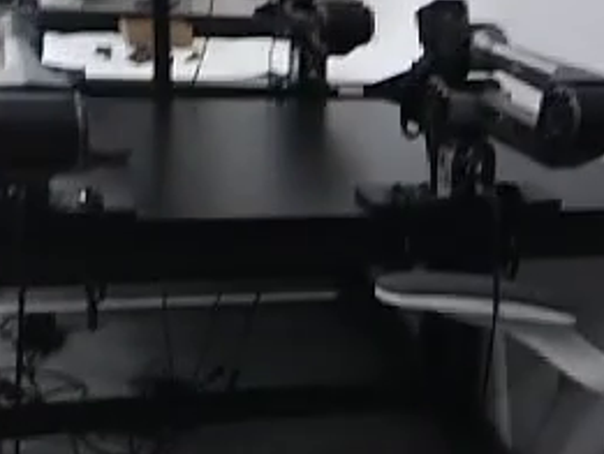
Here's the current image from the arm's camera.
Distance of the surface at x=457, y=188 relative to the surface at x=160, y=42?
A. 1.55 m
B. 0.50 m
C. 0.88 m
C
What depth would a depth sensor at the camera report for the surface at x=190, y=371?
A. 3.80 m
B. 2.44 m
B
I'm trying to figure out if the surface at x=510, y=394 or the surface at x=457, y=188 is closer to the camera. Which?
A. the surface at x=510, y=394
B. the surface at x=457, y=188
B
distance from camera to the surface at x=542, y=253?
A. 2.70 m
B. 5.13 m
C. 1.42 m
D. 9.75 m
C
